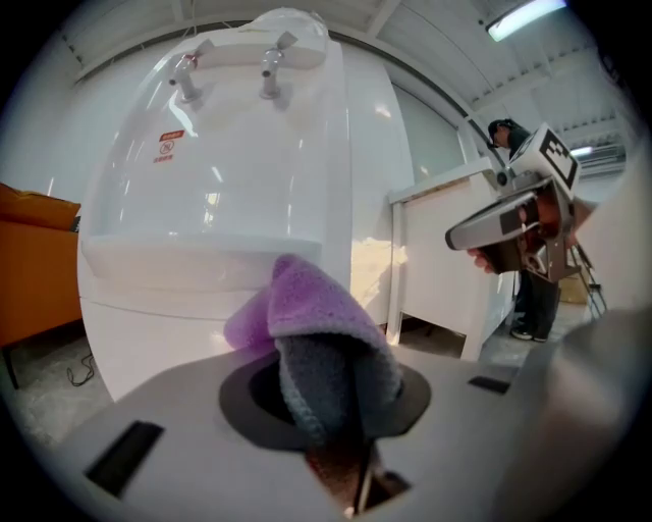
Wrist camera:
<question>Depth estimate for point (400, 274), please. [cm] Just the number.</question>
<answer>73.1</answer>
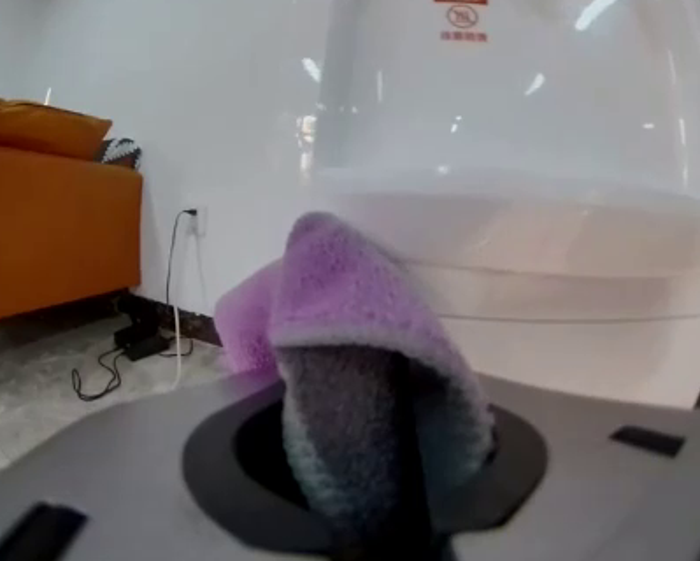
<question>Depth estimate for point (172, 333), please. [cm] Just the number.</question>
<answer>80.9</answer>
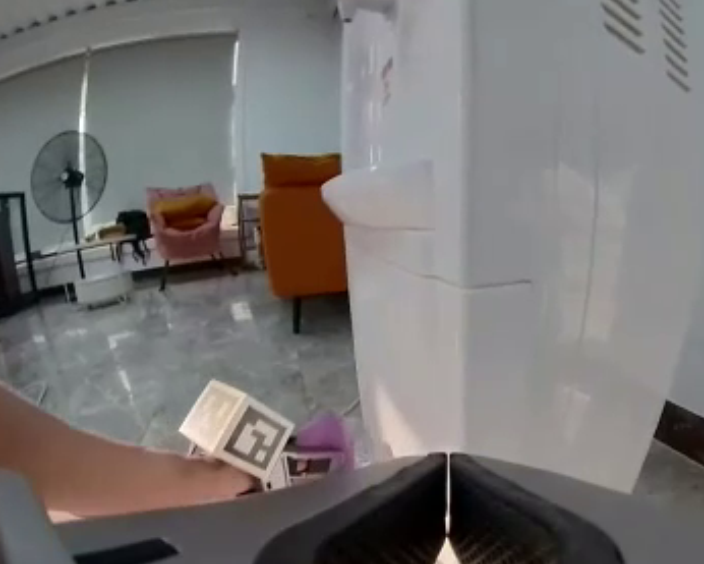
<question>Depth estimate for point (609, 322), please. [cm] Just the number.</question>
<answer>14.9</answer>
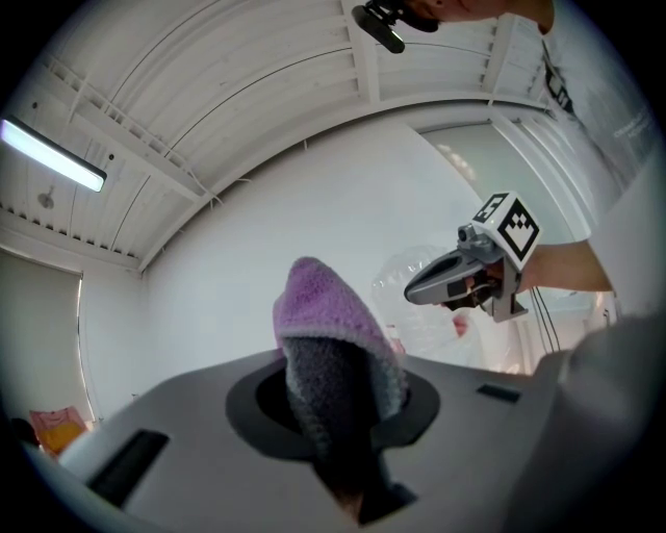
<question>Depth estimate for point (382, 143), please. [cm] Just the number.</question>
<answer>108.4</answer>
